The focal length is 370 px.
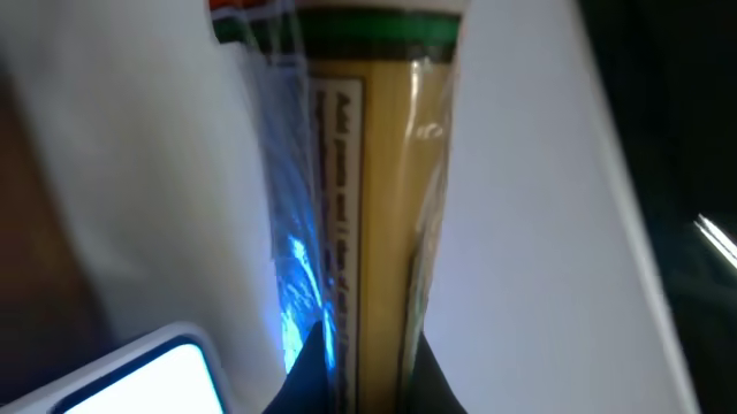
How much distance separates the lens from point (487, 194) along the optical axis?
0.788 ft

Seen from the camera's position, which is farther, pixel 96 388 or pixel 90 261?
pixel 90 261

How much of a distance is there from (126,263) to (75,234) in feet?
0.149

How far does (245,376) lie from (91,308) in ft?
0.402

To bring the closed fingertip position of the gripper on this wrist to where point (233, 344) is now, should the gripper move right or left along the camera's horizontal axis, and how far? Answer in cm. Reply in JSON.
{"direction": "left", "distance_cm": 9.4}

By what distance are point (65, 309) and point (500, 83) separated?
32.3 centimetres

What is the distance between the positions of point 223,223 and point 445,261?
0.153 m

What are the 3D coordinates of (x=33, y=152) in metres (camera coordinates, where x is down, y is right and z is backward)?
(-0.038, -0.236, -0.264)

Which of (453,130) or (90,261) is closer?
(453,130)

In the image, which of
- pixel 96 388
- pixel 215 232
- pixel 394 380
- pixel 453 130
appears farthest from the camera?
pixel 215 232

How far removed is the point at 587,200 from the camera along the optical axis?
23.8 centimetres

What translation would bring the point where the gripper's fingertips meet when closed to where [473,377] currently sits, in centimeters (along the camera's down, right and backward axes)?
(8.1, 7.3, -15.5)

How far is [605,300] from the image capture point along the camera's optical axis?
241 millimetres

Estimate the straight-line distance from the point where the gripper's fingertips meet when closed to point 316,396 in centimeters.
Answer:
3.7

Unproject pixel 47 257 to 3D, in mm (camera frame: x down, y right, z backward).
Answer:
(35, -215, -250)

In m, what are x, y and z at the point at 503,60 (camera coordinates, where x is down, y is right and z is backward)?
(-0.091, 0.087, -0.233)

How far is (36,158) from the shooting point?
0.866 ft

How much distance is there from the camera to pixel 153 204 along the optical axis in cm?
26.3

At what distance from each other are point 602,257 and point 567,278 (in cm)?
2.7

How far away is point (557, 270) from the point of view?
24.1 centimetres

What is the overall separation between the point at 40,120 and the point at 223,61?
144 mm

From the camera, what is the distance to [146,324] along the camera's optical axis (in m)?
0.272

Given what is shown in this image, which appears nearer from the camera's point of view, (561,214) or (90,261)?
(561,214)

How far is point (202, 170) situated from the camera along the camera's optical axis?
257 millimetres

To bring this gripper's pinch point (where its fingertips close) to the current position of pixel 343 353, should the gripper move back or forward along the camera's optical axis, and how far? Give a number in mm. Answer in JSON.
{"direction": "back", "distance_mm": 35}

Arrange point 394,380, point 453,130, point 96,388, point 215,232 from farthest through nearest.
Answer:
point 215,232 → point 453,130 → point 96,388 → point 394,380

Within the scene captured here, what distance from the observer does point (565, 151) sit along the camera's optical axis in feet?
0.780
